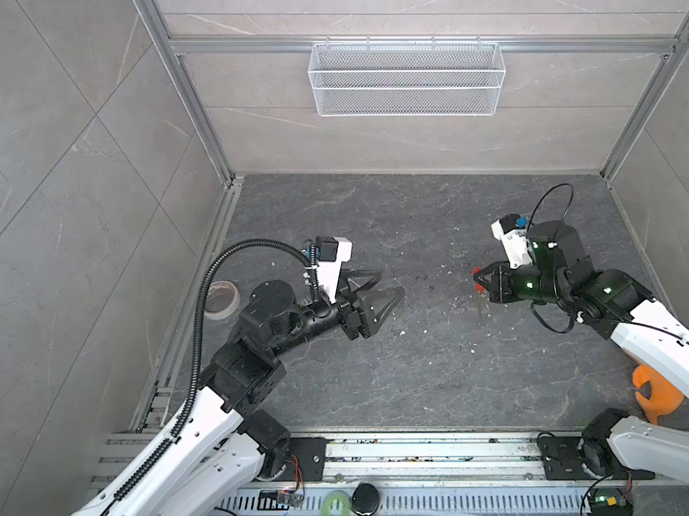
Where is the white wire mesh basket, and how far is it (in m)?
(457, 84), 0.897 m
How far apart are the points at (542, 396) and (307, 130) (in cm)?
88.1
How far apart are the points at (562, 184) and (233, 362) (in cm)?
102.8
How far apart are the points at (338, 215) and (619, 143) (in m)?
0.840
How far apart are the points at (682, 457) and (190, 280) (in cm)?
107.6
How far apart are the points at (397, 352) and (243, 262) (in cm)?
46.4
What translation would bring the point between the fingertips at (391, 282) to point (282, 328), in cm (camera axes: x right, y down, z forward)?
-13.9, 3.6, -12.7
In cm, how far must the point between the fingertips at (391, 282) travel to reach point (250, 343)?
22.4
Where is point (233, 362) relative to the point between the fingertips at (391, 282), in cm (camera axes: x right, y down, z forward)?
-20.2, 8.0, -12.8
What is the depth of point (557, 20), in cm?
90.1
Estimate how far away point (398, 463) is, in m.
0.762
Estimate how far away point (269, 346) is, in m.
0.513
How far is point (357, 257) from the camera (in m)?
1.044
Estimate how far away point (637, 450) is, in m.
0.596
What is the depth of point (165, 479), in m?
0.437
